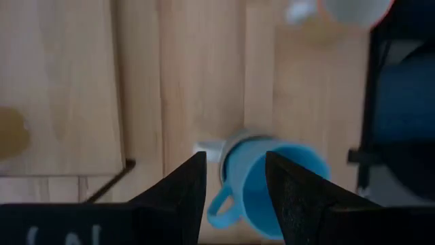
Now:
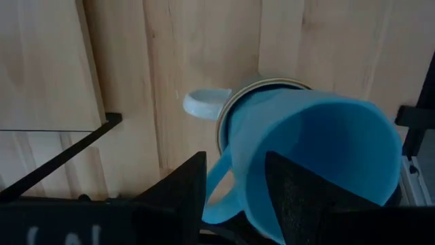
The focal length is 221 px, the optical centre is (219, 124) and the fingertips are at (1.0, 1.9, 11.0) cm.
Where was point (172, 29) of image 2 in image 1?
[180, 98]
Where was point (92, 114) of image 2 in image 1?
[116, 160]
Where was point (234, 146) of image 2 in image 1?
[232, 177]
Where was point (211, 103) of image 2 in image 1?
[212, 150]
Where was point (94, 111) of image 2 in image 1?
[118, 158]
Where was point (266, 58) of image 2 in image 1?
[250, 117]
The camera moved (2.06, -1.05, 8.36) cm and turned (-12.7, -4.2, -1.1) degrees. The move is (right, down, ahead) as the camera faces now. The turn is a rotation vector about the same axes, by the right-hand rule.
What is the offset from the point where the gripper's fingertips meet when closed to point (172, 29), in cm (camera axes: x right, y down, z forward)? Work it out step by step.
Match in image 1: (180, 98)
Lens distortion: small
With the camera's turn undone = (180, 98) rotated by (12.7, 4.2, 1.1) degrees = (196, 46)
Disparity in x = 196 - 172 = 24 px
Pixels from centre = 196 - 219 = -23 px
Depth = (focal length · move right - pixels from centre · move ahead) / disparity = (221 · 2.06 - (-23) · 8.36) / 24 = (455.26 - (-192.28)) / 24 = 647.54 / 24 = 27.0 cm
Right of the camera = (x - centre x) · depth / focal length = (172 - 219) · 27.0 / 221 = -5.7 cm
Down from the camera = (y - centre y) · depth / focal length = (29 - 124) · 27.0 / 221 = -11.6 cm
From the fingertips = (right, down, depth) - fingertips = (-5.7, -11.6, 27.0) - (1.0, 1.9, 11.0) = (-6.7, -13.5, 16.0) cm
Would closing now pinch that exact spot? no
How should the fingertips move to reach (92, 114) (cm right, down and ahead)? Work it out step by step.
Match in image 1: (116, 160)
Lens distortion: small
With the camera's turn undone = (116, 160) rotated by (12.7, 4.2, 1.1) degrees = (136, 109)
Disparity in x = 136 - 92 = 44 px
Pixels from centre = 136 - 219 = -83 px
Depth = (focal length · move right - pixels from centre · move ahead) / disparity = (221 · 2.06 - (-83) · 8.36) / 44 = (455.26 - (-693.88)) / 44 = 1149.14 / 44 = 26.1 cm
Right of the camera ≈ -15.2 cm
Down from the camera ≈ -1.2 cm
From the fingertips = (right, down, depth) - fingertips = (-15.2, -1.2, 26.1) - (1.0, 1.9, 11.0) = (-16.2, -3.1, 15.1) cm
Would closing now pinch that exact spot? no
